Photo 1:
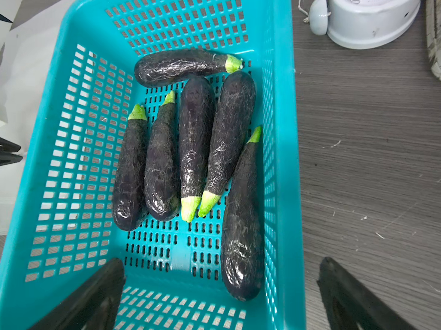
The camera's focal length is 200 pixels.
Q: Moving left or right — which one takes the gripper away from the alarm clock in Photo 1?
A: Left
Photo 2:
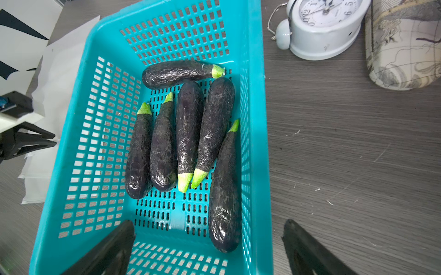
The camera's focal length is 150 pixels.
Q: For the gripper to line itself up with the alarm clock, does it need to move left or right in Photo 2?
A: Right
